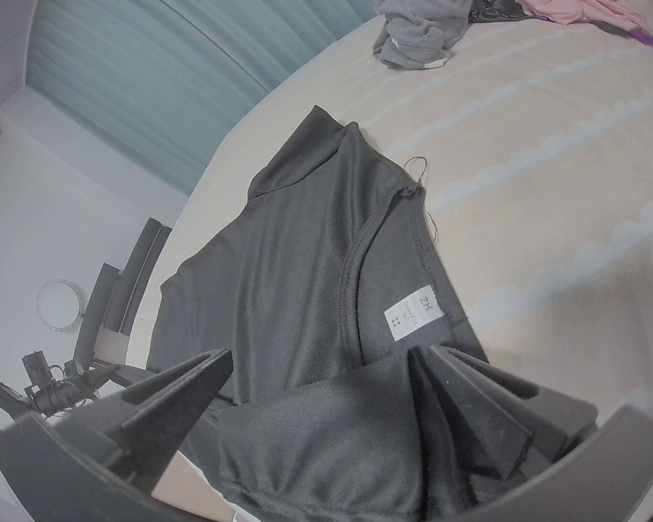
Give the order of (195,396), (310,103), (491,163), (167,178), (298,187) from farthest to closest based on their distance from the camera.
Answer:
(167,178)
(310,103)
(298,187)
(491,163)
(195,396)

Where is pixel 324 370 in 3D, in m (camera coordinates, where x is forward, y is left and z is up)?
(0.130, 0.001, -0.070)

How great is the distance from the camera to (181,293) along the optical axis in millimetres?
367

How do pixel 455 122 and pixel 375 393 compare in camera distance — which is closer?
pixel 375 393

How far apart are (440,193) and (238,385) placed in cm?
22.7

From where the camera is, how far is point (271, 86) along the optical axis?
118.2cm

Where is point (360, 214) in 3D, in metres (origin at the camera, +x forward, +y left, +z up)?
(0.161, -0.026, 0.035)

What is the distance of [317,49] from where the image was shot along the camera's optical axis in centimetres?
96.6

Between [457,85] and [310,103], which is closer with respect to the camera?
[457,85]

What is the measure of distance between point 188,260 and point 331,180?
36.1cm

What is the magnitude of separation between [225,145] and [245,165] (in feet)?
2.277

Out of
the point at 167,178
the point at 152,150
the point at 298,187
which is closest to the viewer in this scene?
the point at 298,187

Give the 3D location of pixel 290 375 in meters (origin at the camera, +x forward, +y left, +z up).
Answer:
(0.142, 0.025, -0.081)

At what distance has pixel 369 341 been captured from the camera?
0.124 m

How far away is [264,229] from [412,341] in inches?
8.11

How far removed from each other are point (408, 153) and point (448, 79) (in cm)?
12.6

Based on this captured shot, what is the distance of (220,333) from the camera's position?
230 millimetres

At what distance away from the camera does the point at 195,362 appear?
2.88 inches

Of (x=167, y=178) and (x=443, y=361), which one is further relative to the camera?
(x=167, y=178)

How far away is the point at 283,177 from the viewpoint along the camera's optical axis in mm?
269

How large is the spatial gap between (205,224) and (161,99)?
1729mm

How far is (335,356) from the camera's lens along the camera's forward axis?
0.130 meters

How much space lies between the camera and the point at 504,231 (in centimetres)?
10.1
